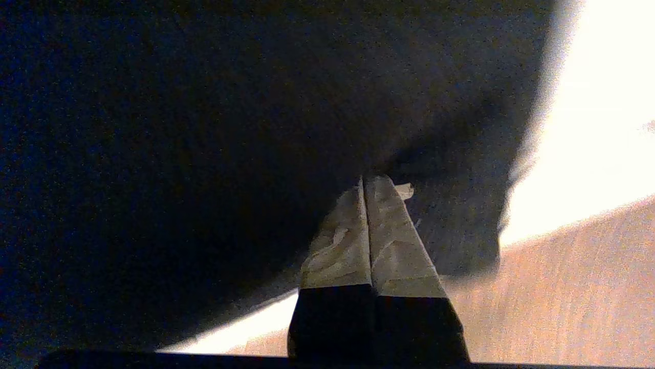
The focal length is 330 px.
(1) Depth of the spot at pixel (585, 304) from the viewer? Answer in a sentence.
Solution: It's 512 mm away.
